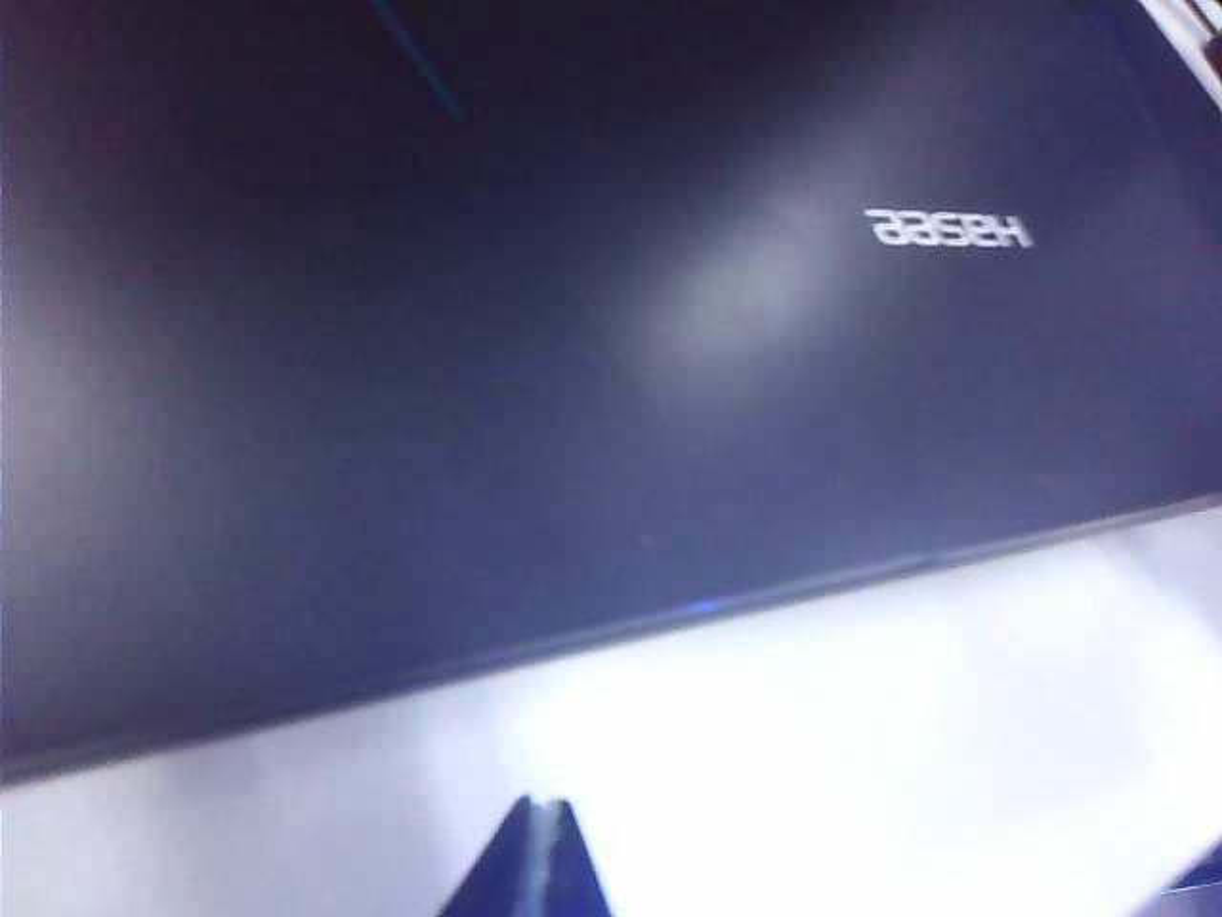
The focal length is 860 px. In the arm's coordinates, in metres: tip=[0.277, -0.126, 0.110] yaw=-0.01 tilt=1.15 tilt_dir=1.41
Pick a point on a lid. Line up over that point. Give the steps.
Lid: at (575, 344)
Going straight down, the gripper lands at: (450, 893)
Error right in the image ≈ 0.002 m
Error up in the image ≈ 0.079 m
Image right, in the arm's axes = (cos(yaw), sin(yaw)) = (cos(-0.01), sin(-0.01)) = (1.000, -0.010)
Image up, in the arm's axes = (-sin(yaw), cos(yaw)) = (0.010, 1.000)
Move = error right · image right + error up · image up = 0.002 · (1.000, -0.010) + 0.079 · (0.010, 1.000) = (0.003, 0.079) m
Goal = tip + move = (0.277, -0.126) + (0.003, 0.079) = (0.280, -0.047) m
Distance to move = √(0.003² + 0.079²) = 0.079 m
Lined up before the move (within 0.02 m)? 0.079 ≥ 0.02, so no
